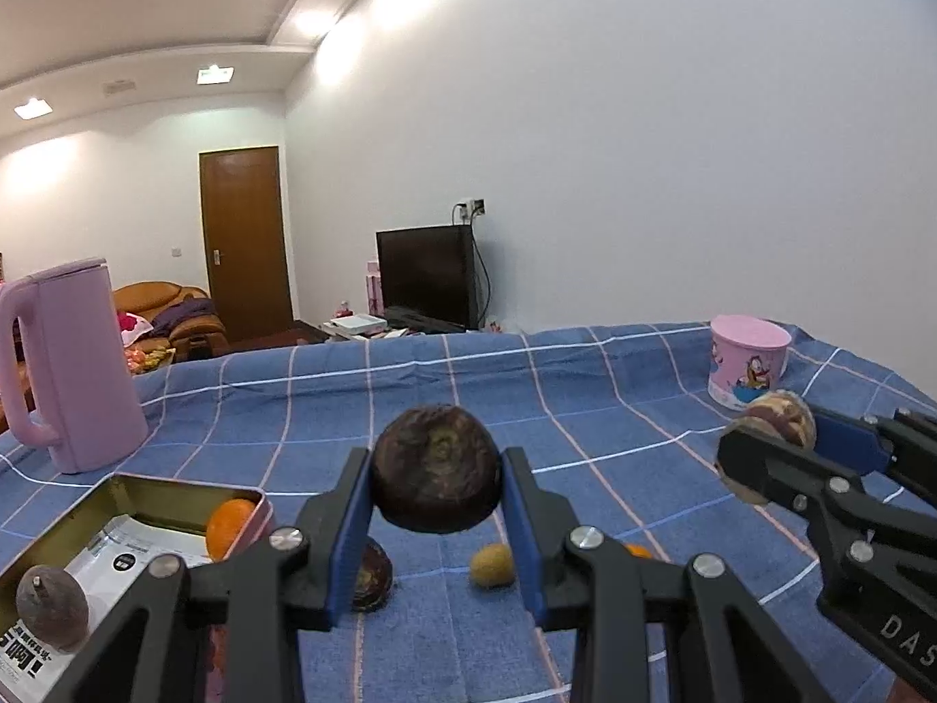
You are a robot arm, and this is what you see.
<question>From the camera's spot, on which side of the dark round fruit seen at (434, 477) should I tell someone to look for the pink kettle seen at (90, 422), left or right?</question>
<answer>Left</answer>
<question>After img = np.fliplr(img), which side of the pink kettle seen at (90, 422) is the dark round fruit seen at (434, 477) on, right or left?</question>
<answer>Left</answer>
<question>Would the dark round fruit seen at (434, 477) need a longer hook than the pink kettle seen at (90, 422) to pull it in to the camera?</question>
<answer>No</answer>
<question>For an observer way out past the pink kettle seen at (90, 422) and the dark round fruit seen at (434, 477), facing the camera, which would be the background object, the dark round fruit seen at (434, 477) or the pink kettle seen at (90, 422)?</question>
<answer>The dark round fruit</answer>
